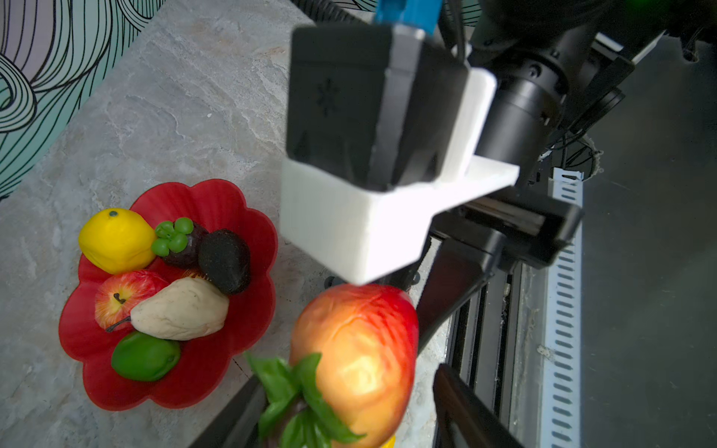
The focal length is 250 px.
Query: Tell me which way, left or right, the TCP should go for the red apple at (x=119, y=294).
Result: Hmm, left.
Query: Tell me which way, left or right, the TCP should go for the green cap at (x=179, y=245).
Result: Hmm, left.
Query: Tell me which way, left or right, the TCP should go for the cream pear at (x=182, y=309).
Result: Hmm, left.
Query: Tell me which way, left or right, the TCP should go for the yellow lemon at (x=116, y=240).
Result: Hmm, left.
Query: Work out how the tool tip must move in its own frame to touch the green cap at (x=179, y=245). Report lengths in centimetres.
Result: The hand-frame displacement from the fingertips to the green cap at (x=179, y=245) is 20.4 cm left, 6.1 cm down and 20.2 cm forward.
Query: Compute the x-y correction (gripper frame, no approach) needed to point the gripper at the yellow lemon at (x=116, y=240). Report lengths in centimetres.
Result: Move the gripper 25.9 cm left and 4.6 cm down.
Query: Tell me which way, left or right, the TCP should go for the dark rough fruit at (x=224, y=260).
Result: Hmm, left.
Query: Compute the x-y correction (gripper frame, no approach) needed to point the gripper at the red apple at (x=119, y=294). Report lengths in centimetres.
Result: To center the red apple at (x=119, y=294) on the tool axis, the gripper moves 25.4 cm left and 9.4 cm down.
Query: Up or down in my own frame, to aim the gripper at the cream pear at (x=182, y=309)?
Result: To aim directly at the cream pear at (x=182, y=309), the end effector must shift, in its own frame, down.
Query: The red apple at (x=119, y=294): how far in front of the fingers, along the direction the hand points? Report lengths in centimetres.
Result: About 15.9 cm.
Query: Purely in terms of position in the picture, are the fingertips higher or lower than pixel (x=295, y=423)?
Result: In the picture, the fingertips appear higher than pixel (x=295, y=423).
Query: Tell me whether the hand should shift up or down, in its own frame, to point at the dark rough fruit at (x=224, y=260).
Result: Shift down.
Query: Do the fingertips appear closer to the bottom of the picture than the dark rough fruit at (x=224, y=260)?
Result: Yes.
